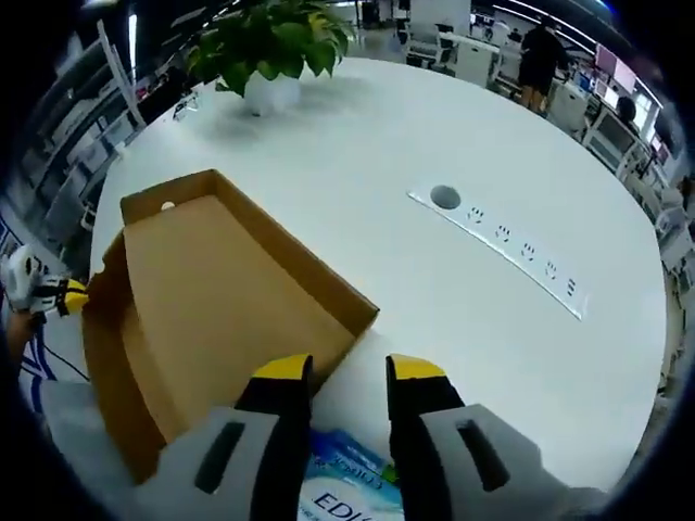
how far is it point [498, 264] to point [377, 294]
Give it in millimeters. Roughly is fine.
143 millimeters
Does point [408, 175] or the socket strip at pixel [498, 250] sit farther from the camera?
point [408, 175]
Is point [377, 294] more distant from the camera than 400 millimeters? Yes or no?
no
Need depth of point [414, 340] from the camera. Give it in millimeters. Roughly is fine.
191 millimeters
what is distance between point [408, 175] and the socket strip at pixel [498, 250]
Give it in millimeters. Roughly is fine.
155 millimeters
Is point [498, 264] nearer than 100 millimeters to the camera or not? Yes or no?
no
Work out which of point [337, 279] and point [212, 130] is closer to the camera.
point [337, 279]
